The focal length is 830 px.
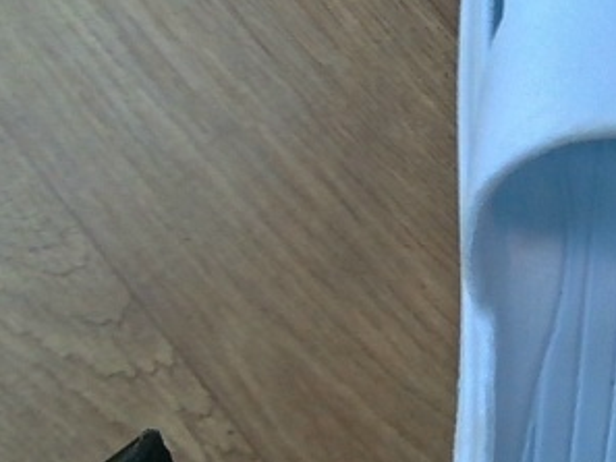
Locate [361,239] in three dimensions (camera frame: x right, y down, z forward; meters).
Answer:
(0.014, 0.002, 0.214)

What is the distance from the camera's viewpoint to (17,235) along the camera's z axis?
0.759 feet

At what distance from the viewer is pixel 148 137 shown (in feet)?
0.75

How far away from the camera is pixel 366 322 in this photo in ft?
0.69

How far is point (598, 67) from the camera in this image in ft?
0.49

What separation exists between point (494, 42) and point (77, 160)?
4.62 inches

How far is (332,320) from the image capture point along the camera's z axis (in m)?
0.21

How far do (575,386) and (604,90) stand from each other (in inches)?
2.86

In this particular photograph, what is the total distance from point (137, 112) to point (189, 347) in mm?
63

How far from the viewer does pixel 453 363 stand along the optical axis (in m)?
0.21

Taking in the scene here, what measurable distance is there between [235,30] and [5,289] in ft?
0.30

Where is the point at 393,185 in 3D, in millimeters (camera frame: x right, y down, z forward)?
(22, -12, 213)

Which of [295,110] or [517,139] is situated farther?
[295,110]

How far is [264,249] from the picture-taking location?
0.716 feet

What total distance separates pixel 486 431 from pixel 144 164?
0.373 ft

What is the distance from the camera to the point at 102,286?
225mm

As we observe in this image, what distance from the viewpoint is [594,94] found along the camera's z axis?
0.485 ft

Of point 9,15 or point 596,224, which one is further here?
point 9,15

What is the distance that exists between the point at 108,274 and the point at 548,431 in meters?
0.12

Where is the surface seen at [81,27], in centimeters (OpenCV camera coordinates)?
(-5.9, -5.4, 23.5)

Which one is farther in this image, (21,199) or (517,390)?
(21,199)
